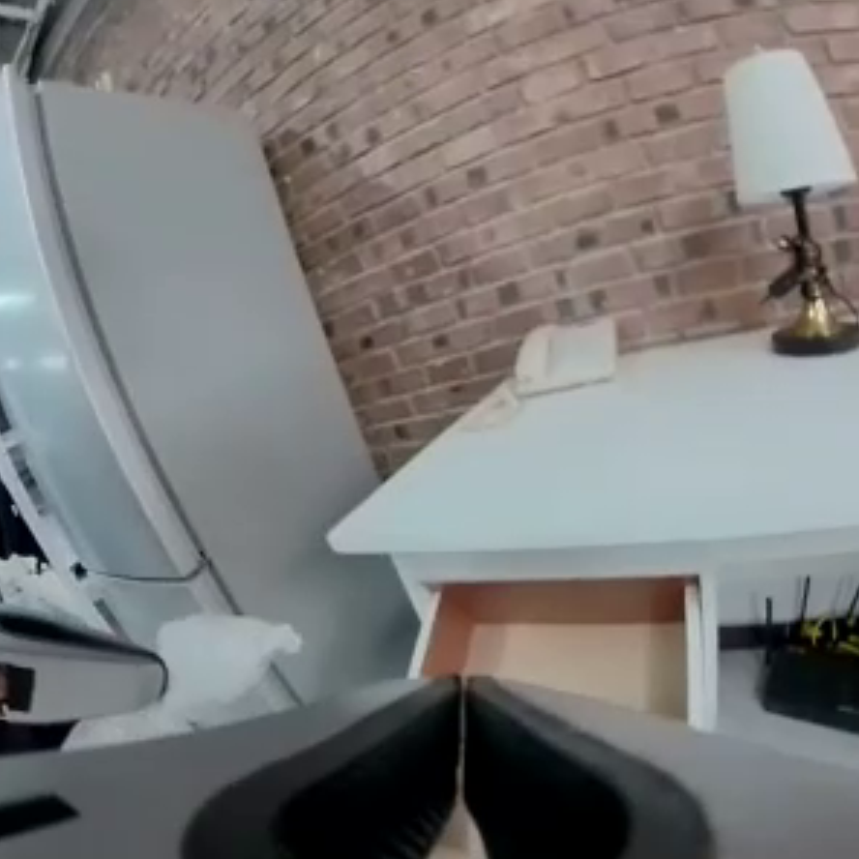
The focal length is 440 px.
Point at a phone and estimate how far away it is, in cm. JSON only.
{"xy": [567, 355], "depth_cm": 71.0}
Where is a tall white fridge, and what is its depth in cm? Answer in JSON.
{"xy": [132, 343], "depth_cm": 55.7}
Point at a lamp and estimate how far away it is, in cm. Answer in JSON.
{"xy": [790, 195], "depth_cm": 43.7}
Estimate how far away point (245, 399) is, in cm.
75.2
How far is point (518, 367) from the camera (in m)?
0.708
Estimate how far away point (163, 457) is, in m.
0.597
